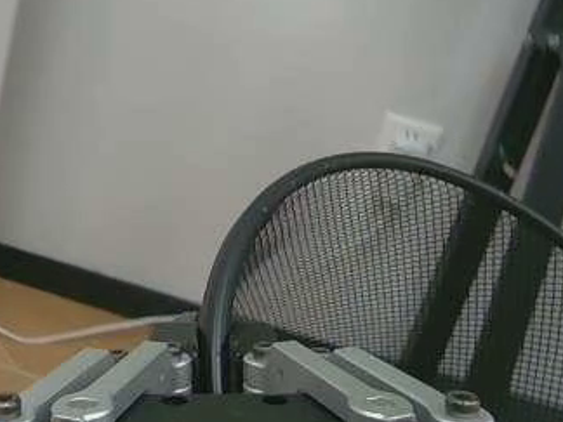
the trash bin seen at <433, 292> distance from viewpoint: 0.957 m
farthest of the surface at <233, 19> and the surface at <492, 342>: the surface at <233, 19>
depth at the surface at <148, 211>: 1.072 m
